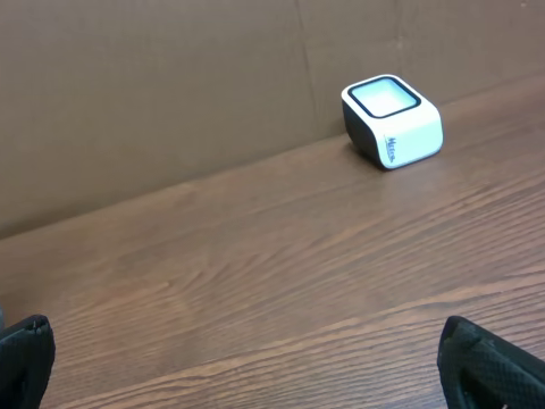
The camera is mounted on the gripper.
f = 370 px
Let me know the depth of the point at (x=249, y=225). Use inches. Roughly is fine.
18in

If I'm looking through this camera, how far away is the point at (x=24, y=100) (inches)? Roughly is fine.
21in

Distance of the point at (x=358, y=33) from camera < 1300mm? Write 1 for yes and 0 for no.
1

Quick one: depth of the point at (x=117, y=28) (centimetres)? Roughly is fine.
52cm

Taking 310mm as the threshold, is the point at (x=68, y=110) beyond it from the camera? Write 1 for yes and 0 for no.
1

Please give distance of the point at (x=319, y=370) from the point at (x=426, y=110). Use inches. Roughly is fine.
14in

